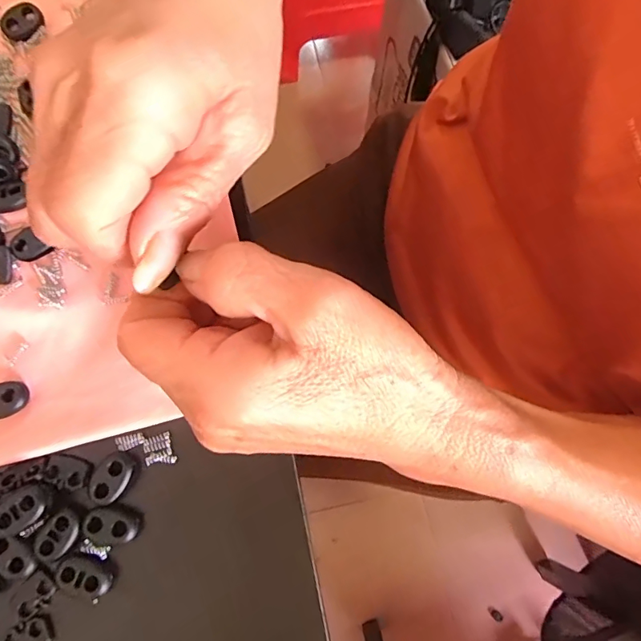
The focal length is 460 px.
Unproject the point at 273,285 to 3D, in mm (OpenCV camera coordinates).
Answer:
(-14, -10, 135)

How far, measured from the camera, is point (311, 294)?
5.27 inches

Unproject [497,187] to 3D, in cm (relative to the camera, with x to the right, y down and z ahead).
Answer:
(9.9, -7.5, 25.6)

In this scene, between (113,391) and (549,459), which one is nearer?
(549,459)

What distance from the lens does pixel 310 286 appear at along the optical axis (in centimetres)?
13.5

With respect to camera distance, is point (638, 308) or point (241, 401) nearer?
point (241, 401)

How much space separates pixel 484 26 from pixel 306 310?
2.019 feet

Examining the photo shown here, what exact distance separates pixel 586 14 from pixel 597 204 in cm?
7.6

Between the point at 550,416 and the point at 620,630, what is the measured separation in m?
0.628

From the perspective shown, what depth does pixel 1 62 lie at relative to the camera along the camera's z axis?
239mm

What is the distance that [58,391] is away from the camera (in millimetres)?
201

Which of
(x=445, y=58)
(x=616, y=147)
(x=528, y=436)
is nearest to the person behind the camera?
(x=528, y=436)

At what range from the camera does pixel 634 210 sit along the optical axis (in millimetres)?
186

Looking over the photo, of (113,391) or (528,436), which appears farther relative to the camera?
(113,391)

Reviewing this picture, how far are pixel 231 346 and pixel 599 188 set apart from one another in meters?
0.171

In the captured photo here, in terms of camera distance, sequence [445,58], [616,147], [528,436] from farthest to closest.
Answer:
1. [445,58]
2. [616,147]
3. [528,436]

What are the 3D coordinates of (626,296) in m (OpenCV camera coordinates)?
(0.133, -0.010, 0.199)

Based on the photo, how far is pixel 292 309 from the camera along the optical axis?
13.3 centimetres

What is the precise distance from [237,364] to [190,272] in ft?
0.131

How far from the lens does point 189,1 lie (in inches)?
5.13

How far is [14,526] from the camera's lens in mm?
178

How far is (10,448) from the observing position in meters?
0.194

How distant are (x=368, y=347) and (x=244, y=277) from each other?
0.042m
